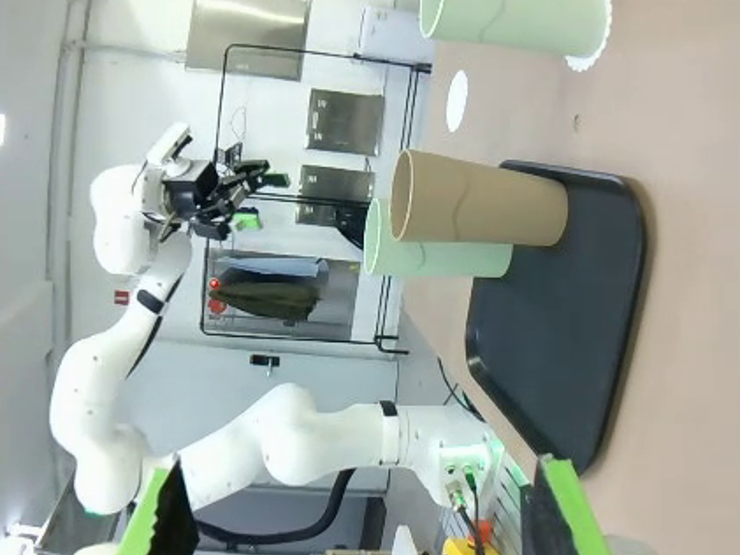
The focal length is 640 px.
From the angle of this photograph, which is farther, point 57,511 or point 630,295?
point 57,511

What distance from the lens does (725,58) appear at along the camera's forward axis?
1.205 ft

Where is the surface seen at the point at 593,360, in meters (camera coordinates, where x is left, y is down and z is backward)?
(-0.191, 0.070, -0.519)

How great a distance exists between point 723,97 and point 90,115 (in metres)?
4.35

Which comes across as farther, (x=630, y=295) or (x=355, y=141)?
(x=355, y=141)

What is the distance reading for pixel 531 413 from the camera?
62.6 cm

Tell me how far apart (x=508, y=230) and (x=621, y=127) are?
0.469 ft

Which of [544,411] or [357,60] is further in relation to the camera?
[357,60]

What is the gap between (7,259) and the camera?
331.4 centimetres

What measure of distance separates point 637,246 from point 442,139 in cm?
62.0

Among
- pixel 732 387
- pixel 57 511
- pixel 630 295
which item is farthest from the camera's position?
pixel 57 511

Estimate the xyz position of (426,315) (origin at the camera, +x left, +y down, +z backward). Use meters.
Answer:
(-0.093, 0.062, -1.042)

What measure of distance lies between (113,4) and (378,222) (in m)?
4.04

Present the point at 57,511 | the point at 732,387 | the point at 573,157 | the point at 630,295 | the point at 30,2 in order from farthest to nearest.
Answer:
the point at 57,511, the point at 30,2, the point at 573,157, the point at 630,295, the point at 732,387

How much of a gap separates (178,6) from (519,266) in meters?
3.99

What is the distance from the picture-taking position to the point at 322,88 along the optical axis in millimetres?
4169

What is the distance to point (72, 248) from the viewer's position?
4211 mm

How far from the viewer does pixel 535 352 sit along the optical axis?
63.3 cm

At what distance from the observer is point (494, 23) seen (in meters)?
0.51

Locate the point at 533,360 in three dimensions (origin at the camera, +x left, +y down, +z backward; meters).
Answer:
(-0.167, 0.084, -0.631)

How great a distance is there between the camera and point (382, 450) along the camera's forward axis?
102.7 cm

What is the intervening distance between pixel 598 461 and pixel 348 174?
3945 millimetres

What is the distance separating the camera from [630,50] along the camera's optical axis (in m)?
0.49
